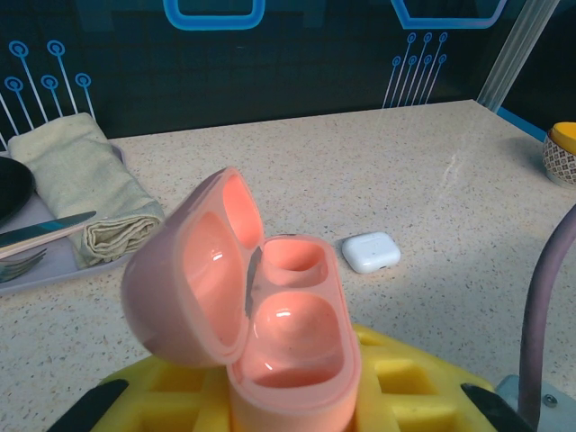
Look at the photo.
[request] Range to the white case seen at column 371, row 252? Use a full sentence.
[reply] The white case seen at column 371, row 252 lies at roughly 14.5 inches from the camera.
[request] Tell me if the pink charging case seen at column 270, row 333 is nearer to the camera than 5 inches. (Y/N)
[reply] Y
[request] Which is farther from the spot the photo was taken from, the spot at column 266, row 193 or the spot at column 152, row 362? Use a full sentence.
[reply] For the spot at column 266, row 193 versus the spot at column 152, row 362, the deeper object is the spot at column 266, row 193.
